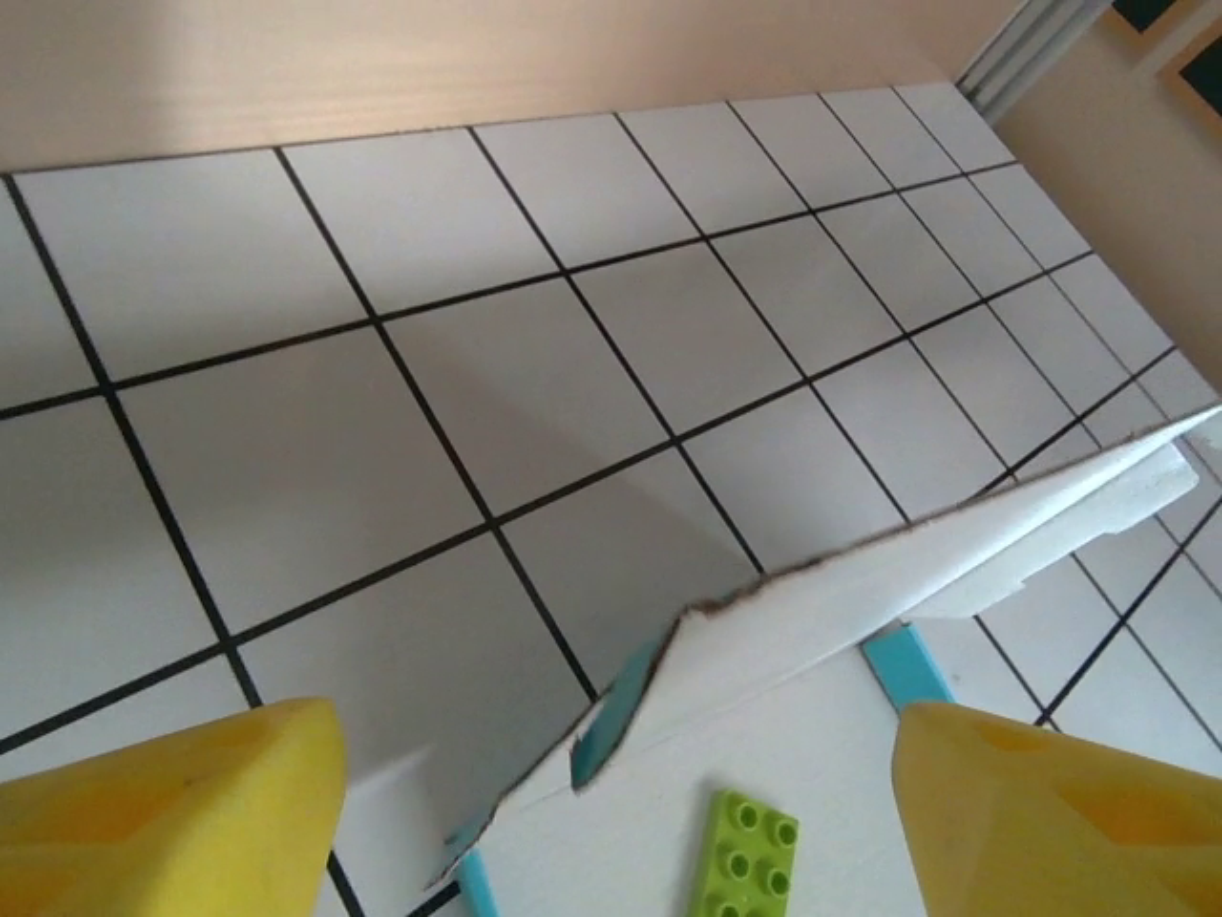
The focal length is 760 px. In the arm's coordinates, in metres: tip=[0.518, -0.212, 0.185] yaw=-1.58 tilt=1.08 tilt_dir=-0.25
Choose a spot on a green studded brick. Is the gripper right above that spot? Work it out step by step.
Green studded brick: at (745, 870)
Where the gripper would land: (385, 854)
Error right in the picture ~ 0.120 m
Error up in the picture ~ -0.002 m
Picture right, in the arm's axes = (cos(yaw), sin(yaw)) = (cos(-1.58), sin(-1.58)) = (-0.009, -1.000)
Picture up, in the arm's axes = (-sin(yaw), cos(yaw)) = (1.000, -0.009)
Move = error right * picture right + error up * picture up = 0.120 * (-0.009, -1.000) + (-0.002) * (1.000, -0.009) = (-0.003, -0.120) m
Goal = tip + move = (0.518, -0.212) + (-0.003, -0.120) = (0.515, -0.332) m
Length of the move = sqrt((-0.003)**2 + (-0.120)**2) = 0.120 m
Lined up (within 0.02 m)? 0.120 >= 0.02, so no
